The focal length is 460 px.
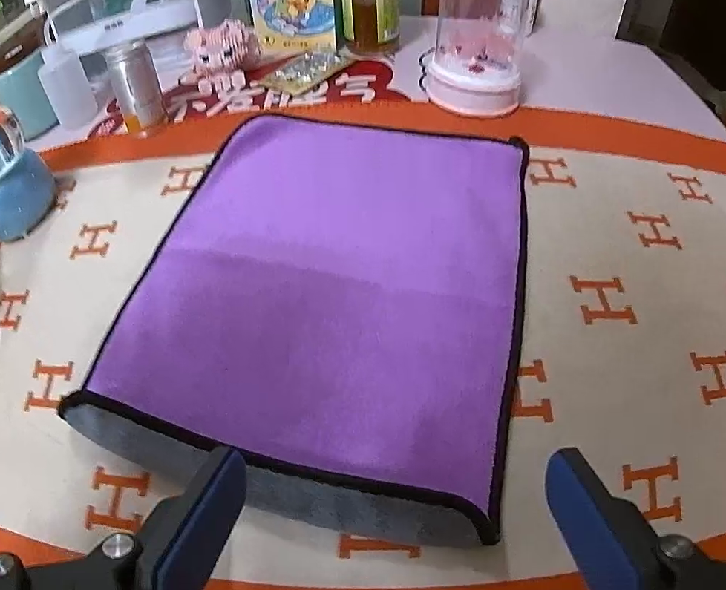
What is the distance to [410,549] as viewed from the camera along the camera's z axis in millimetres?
222

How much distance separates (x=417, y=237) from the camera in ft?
1.129

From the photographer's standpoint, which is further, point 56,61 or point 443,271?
point 56,61

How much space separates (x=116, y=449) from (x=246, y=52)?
467 millimetres

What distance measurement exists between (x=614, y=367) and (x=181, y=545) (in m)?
0.291

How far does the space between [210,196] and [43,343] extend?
196mm

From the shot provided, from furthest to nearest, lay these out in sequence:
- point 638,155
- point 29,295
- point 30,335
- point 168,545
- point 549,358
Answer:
point 638,155
point 29,295
point 30,335
point 549,358
point 168,545

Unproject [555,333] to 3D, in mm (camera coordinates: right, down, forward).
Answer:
(134, 26, 296)

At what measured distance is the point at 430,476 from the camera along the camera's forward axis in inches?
9.58

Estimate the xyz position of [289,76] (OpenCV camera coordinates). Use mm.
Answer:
(-92, -266, 505)

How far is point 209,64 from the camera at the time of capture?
1.581ft

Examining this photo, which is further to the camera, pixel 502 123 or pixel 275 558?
pixel 502 123

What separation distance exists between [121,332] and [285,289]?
0.132m

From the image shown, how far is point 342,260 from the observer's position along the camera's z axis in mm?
335

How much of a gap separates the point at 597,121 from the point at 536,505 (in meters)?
0.429

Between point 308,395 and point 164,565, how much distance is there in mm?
205

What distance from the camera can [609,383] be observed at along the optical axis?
272mm

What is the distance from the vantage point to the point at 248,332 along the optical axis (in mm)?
303

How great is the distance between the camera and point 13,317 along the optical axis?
1.086 feet

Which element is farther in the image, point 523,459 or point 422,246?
point 422,246

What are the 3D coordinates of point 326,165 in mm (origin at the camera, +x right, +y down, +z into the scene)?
(-34, -117, 398)

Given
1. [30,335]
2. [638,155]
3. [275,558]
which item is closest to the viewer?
[275,558]

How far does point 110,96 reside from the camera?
55.3 centimetres
